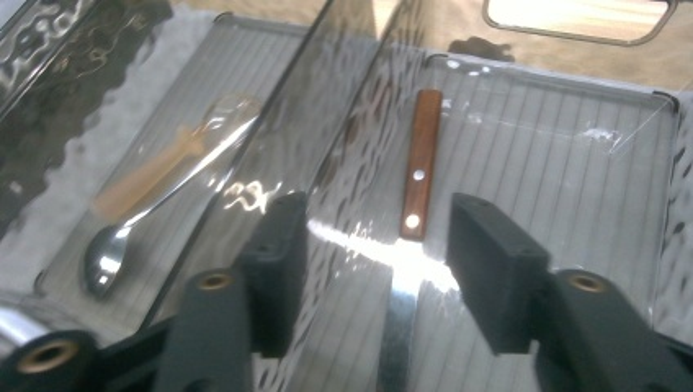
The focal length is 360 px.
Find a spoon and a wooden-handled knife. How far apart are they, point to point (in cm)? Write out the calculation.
Spoon: at (110, 258), depth ≈ 22.1 cm
Wooden-handled knife: at (420, 164), depth ≈ 20.1 cm
Gap across the image ≈ 19.8 cm
Depth gap = 22.1 - 20.1 = 2.0 cm
Straight-line distance = √(gap across the image² + depth gap²) = √(19.8² + 2.0²) = 19.9 cm
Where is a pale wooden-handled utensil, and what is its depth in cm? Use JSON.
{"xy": [151, 175], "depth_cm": 23.4}
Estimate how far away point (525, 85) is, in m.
0.226
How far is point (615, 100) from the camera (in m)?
0.210
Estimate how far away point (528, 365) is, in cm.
16.6
